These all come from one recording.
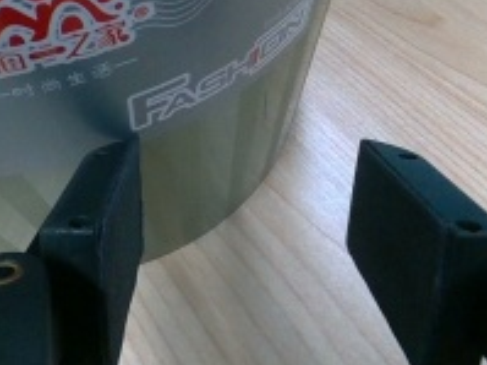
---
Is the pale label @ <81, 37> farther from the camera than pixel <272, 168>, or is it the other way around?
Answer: pixel <272, 168>
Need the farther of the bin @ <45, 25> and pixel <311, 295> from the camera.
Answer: pixel <311, 295>
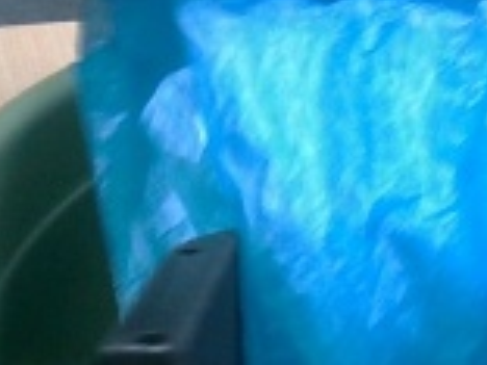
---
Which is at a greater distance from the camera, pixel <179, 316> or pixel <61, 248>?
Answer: pixel <61, 248>
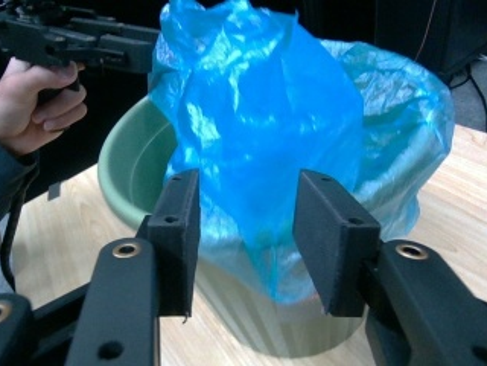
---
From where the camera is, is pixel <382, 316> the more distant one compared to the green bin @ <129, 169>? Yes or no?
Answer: no
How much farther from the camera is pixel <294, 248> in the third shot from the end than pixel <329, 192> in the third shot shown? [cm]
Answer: 8.6 cm
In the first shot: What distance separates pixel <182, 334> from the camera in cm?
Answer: 16.5 cm
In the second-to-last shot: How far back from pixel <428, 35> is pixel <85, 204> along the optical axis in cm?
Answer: 5.7 cm
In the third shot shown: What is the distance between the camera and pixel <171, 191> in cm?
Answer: 8.9 cm
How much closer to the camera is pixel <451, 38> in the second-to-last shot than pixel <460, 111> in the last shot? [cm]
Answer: 133.8 cm
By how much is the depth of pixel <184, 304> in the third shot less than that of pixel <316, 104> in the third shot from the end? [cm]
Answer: 12.8 cm
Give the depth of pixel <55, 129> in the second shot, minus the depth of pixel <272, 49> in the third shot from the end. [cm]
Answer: 6.0 cm
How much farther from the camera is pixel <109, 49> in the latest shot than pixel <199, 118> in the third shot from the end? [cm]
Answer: 14.0 cm
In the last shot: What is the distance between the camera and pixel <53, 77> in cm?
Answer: 26.6 cm
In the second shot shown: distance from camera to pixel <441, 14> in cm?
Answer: 12.7 cm
